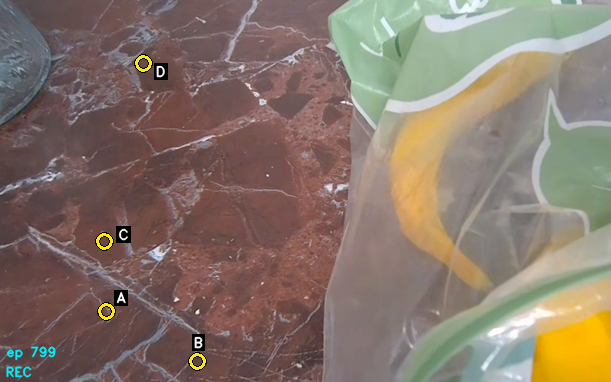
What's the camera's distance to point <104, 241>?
0.26 m
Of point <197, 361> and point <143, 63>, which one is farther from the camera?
point <143, 63>
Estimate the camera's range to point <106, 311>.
0.24 m
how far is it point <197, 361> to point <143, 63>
0.23 m
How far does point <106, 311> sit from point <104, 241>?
0.04 m
